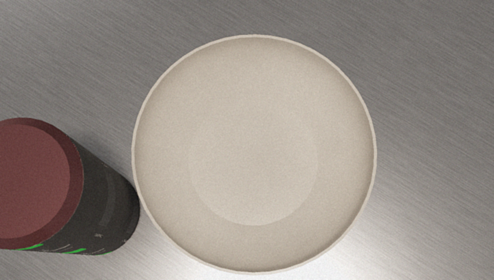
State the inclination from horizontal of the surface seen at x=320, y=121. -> 27°
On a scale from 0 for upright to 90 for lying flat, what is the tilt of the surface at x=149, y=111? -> 13°
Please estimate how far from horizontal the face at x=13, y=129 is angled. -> 0°
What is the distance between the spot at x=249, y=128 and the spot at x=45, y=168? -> 16 cm
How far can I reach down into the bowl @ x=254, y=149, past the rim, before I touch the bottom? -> 3 cm
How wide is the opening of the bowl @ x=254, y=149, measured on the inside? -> 14 cm
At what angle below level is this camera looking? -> 77°
